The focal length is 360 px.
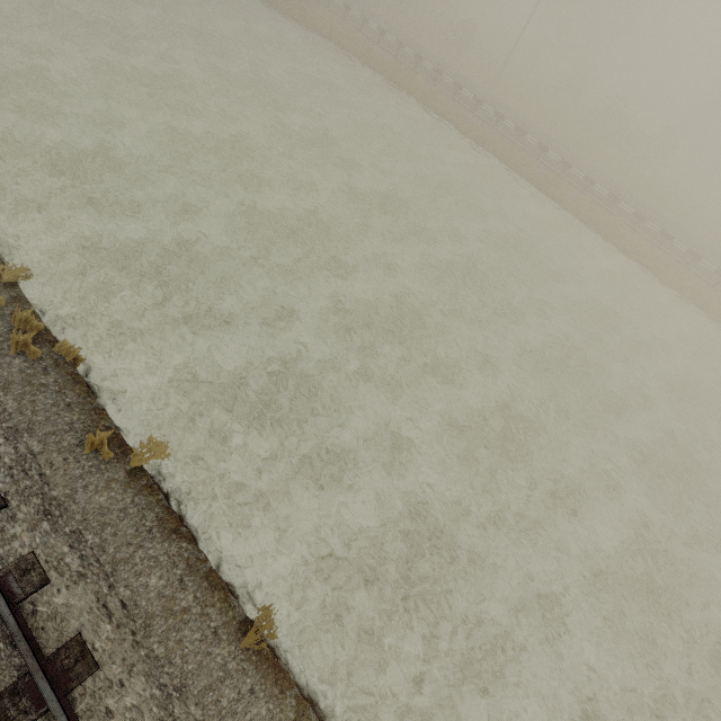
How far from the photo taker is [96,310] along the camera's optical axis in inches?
369

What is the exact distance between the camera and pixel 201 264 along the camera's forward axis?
37.3 feet

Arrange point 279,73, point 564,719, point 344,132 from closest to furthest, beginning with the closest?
point 564,719 < point 344,132 < point 279,73

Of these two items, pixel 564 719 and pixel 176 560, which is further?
pixel 564 719

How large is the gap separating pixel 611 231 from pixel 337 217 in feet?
58.8

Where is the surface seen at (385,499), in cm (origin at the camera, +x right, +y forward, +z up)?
(64, 906, -350)

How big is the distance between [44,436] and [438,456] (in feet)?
29.1

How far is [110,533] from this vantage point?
6.01 m

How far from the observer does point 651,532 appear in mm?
10984

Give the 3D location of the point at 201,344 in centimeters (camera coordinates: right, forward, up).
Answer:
(-434, 981, 44)

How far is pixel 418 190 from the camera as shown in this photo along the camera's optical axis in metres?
18.6

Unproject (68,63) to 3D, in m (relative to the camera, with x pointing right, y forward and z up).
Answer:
(-12.18, 15.02, 12.37)

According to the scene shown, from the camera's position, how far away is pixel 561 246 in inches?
804

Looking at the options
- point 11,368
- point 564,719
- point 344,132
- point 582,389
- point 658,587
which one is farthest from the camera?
point 344,132

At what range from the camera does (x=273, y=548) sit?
767 centimetres

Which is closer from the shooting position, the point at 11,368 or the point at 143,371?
the point at 11,368

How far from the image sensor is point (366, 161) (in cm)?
1862

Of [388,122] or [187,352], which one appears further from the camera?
[388,122]

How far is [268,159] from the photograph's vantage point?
15969 millimetres

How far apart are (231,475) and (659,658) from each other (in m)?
11.4
